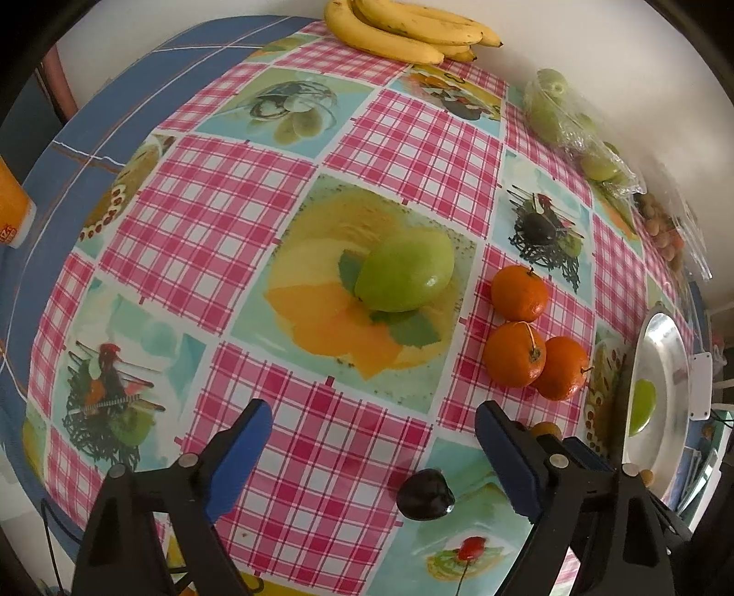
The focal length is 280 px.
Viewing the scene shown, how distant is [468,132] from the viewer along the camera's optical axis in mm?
196

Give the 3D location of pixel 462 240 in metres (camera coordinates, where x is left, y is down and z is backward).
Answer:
(-0.058, -0.053, -0.170)

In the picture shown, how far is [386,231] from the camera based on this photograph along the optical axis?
0.526 ft

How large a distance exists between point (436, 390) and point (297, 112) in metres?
0.223

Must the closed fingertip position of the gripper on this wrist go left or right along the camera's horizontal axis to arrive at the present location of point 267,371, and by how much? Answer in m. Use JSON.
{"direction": "left", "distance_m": 0.052}

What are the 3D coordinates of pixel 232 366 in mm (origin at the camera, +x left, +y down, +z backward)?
(70, 22, -129)

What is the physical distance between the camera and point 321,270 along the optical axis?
0.148 m

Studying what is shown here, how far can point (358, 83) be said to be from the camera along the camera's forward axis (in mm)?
188

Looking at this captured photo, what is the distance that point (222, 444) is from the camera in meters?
0.072

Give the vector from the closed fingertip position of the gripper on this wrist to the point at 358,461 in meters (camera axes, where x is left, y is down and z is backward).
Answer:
(0.007, 0.035, 0.000)

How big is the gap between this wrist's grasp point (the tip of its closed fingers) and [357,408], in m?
0.013

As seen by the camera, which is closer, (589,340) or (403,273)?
(403,273)

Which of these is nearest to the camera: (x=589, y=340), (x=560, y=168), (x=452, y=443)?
(x=452, y=443)

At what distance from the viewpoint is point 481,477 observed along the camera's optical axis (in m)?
0.140

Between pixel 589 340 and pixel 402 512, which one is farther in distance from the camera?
pixel 589 340

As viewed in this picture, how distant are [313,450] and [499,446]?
0.288 ft

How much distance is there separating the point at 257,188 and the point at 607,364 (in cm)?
30.0

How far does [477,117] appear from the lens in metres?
0.206

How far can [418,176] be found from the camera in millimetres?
174

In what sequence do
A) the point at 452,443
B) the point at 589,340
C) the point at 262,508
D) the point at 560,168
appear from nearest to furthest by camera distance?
the point at 262,508
the point at 452,443
the point at 589,340
the point at 560,168

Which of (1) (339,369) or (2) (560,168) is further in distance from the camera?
(2) (560,168)

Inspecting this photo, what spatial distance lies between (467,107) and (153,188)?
28.5 centimetres

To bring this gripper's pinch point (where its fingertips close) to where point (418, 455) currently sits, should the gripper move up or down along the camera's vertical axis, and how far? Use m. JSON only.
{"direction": "down", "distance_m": 0.036}

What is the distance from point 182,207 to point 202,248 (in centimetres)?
3.9

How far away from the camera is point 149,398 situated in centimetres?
11.4

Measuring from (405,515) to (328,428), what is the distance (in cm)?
6.0

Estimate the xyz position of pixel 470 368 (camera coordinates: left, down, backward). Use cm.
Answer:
(-5.7, 2.6, -15.3)
